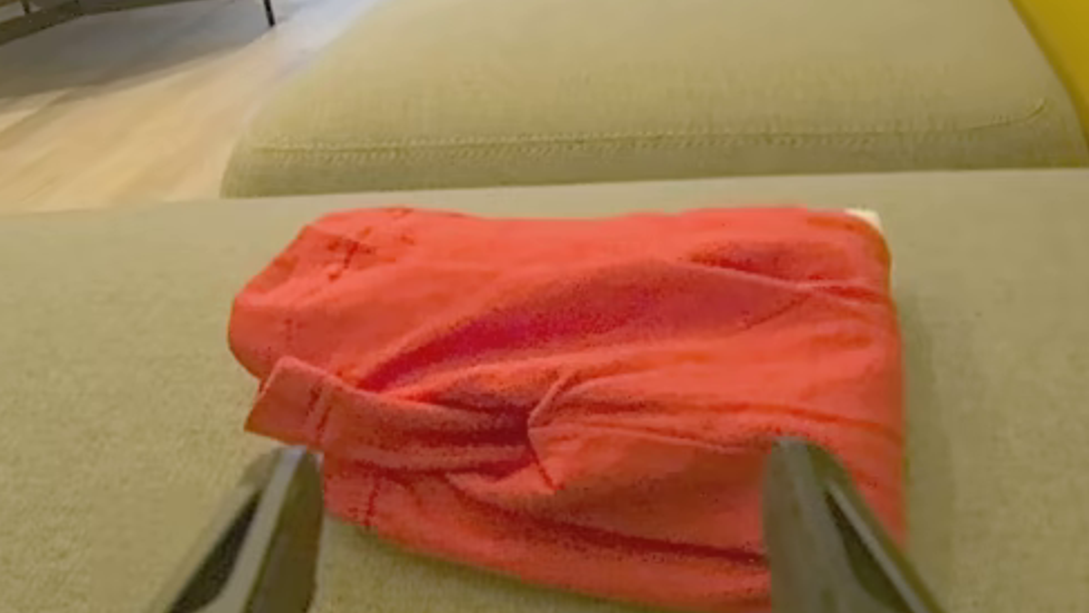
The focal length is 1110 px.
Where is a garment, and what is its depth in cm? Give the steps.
Position in the image: (535, 374)
Opposite edges: (251, 412), (902, 412)
Span in pixels = 902 - 251 = 651 px
True span: about 15.4 cm
Depth = focal length * true span / span in pixels = 1110 * 15.4 / 651 = 26.3 cm
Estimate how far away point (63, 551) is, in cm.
30.0
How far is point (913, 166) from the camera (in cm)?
65.2
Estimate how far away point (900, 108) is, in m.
0.66
